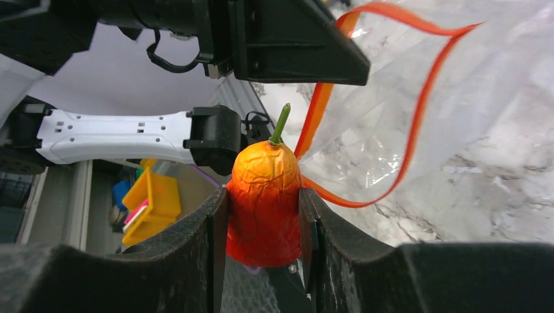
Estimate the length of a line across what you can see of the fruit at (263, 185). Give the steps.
Physical size ≈ 3.8 cm
Opposite edges: (225, 186), (302, 185)
Apparent size = √((302 − 225)² + (186 − 185)²) = 77 px
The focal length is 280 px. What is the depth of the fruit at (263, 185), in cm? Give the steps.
Depth = focal length × physical size ÷ apparent size = 280 × 3.8 ÷ 77 = 13.8 cm
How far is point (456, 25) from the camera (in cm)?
32.8
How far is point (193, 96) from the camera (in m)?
0.68
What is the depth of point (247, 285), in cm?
43.9
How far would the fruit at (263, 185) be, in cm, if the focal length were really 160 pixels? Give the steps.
Depth = focal length × physical size ÷ apparent size = 160 × 3.8 ÷ 77 = 7.9 cm
